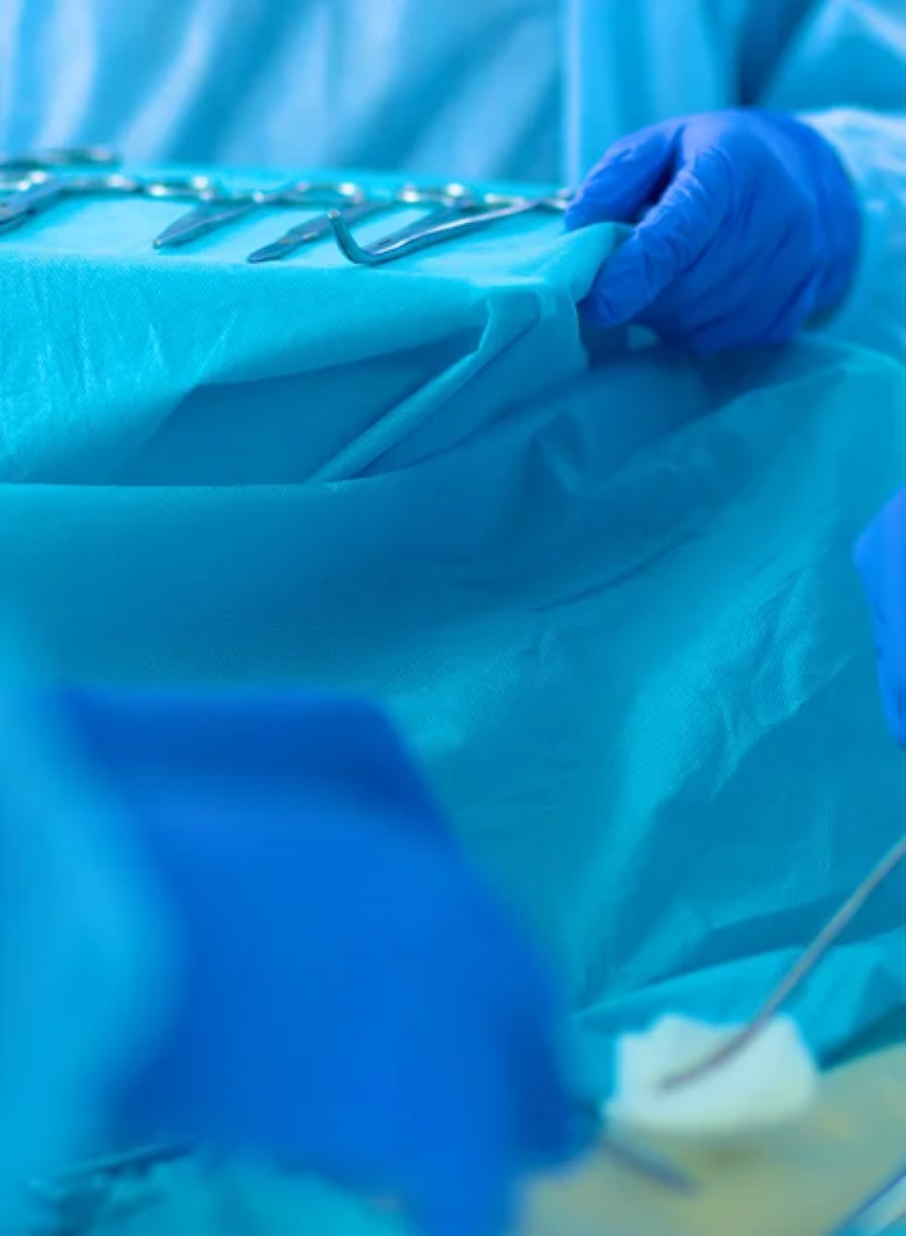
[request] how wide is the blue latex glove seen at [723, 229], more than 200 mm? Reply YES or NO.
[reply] NO
